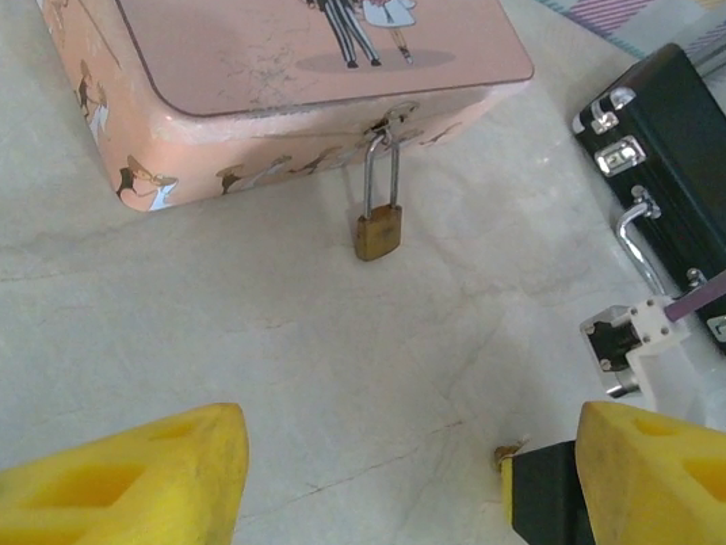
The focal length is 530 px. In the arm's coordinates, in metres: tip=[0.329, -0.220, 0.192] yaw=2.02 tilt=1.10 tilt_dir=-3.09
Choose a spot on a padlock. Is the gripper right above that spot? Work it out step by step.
Padlock: pixel (377, 233)
Spot straight below the gripper: (153, 487)
Offset right in the picture: about 0.087 m
Offset up in the picture: about 0.132 m
Picture right, in the arm's axes = (cos(yaw), sin(yaw)) = (cos(2.02), sin(2.02)) = (-0.434, 0.901)
Picture up, in the arm's axes = (-sin(yaw), cos(yaw)) = (-0.901, -0.434)
Move = offset right * picture right + offset up * picture up = 0.087 * (-0.434, 0.901) + 0.132 * (-0.901, -0.434) = (-0.157, 0.021) m
New position = tip + move = (0.329, -0.220) + (-0.157, 0.021) = (0.172, -0.199) m
Distance to move = sqrt((-0.157)^2 + 0.021^2) = 0.158 m
Lined up (within 0.02 m)? 0.158 >= 0.02, so no
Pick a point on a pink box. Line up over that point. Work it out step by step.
Pink box: pixel (253, 39)
Spot straight below the gripper: (153, 487)
Offset right in the picture: about -0.018 m (measured in the arm's xy plane; from this camera angle, the point appears right of the landing spot)
Offset up in the picture: about 0.160 m
Picture right, in the arm's axes = (cos(yaw), sin(yaw)) = (cos(2.02), sin(2.02)) = (-0.434, 0.901)
Picture up, in the arm's axes = (-sin(yaw), cos(yaw)) = (-0.901, -0.434)
Move = offset right * picture right + offset up * picture up = -0.018 * (-0.434, 0.901) + 0.160 * (-0.901, -0.434) = (-0.136, -0.086) m
New position = tip + move = (0.329, -0.220) + (-0.136, -0.086) = (0.193, -0.306) m
Distance to move = sqrt((-0.136)^2 + (-0.086)^2) = 0.161 m
Lined up before the move (within 0.02 m)? 0.161 >= 0.02, so no
